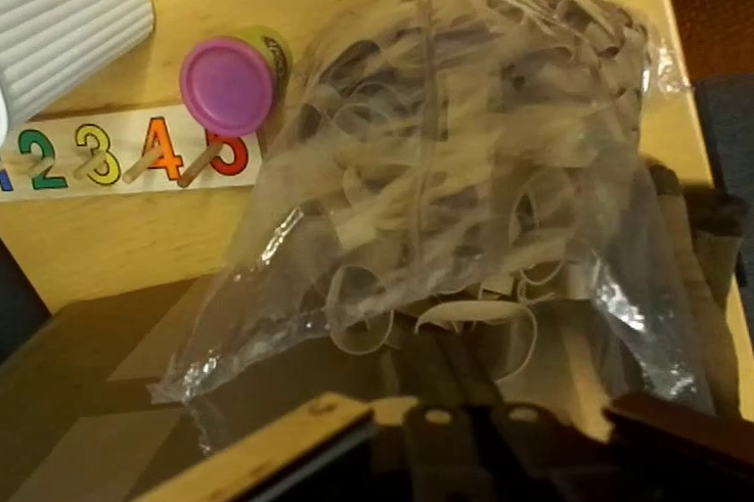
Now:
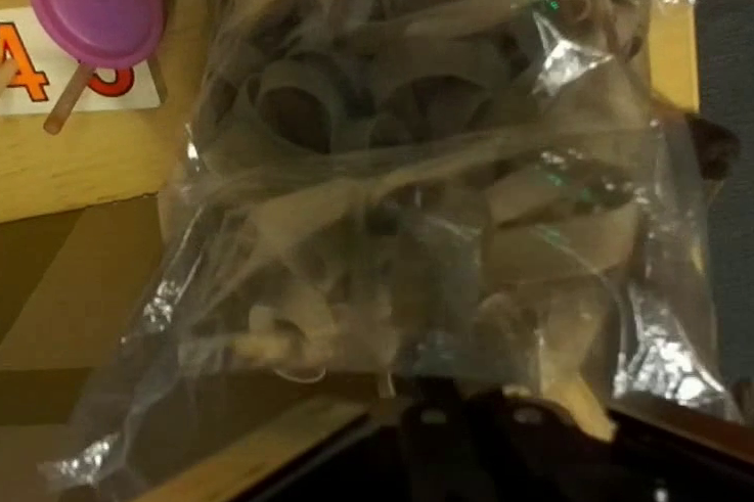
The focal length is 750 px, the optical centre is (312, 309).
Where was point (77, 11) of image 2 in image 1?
[211, 94]
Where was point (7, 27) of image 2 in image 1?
[158, 120]
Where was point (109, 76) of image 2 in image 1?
[229, 157]
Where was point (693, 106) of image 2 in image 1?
[706, 180]
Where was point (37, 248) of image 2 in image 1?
[157, 303]
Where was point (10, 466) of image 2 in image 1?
[118, 437]
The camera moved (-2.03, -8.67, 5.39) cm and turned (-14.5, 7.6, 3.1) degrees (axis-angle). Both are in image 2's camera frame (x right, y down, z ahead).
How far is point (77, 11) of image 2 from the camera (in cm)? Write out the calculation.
Same point in image 1: (211, 94)
Lens distortion: small
With the camera's turn undone = (211, 94) rotated by (14.5, -7.6, -3.1) degrees = (69, -134)
Shift in y = -134 - 11 = -145 px
Pixels from centre = -134 - 309 = -443 px
Depth = (focal length * move down - pixels from centre * move ahead) / shift = (750 * (-8.67) - (-443) * 5.39) / (-145) = (-6502.5 - (-2387.77)) / (-145) = -4114.73 / (-145) = 28.4 cm
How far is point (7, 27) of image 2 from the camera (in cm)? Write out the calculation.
Same point in image 1: (158, 120)
Lens distortion: small
With the camera's turn undone = (158, 120) rotated by (14.5, -7.6, -3.1) degrees = (10, -101)
Shift in y = -101 - 27 = -128 px
Pixels from centre = -101 - 309 = -410 px
Depth = (focal length * move down - pixels from centre * move ahead) / shift = (750 * (-8.67) - (-410) * 5.39) / (-128) = (-6502.5 - (-2209.9)) / (-128) = -4292.6 / (-128) = 33.5 cm
